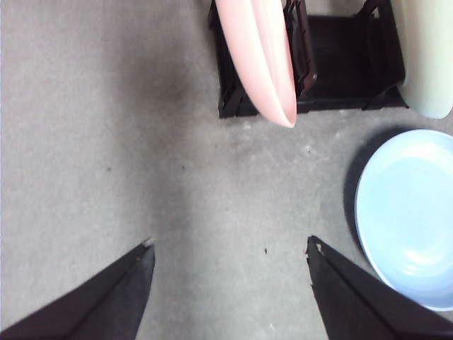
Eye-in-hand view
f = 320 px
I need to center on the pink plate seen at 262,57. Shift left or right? right
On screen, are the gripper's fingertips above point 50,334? yes
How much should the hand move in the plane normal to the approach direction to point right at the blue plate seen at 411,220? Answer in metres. right: 0.212 metres, down: 0.119 metres
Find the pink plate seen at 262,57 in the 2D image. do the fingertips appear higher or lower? lower
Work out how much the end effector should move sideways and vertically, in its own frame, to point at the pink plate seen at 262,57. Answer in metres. right: 0.019 metres, up: 0.066 metres
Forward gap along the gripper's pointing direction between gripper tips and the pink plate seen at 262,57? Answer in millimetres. about 119 millimetres
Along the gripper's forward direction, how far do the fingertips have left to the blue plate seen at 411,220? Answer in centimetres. about 23.3 centimetres
